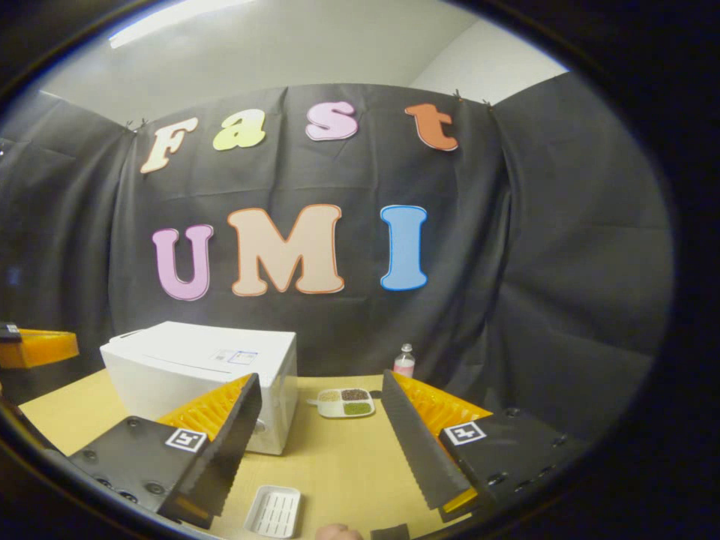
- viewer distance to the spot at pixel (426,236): 0.795 m
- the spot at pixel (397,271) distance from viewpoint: 0.783 m
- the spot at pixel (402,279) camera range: 0.788 m
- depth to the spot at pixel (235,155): 0.685 m
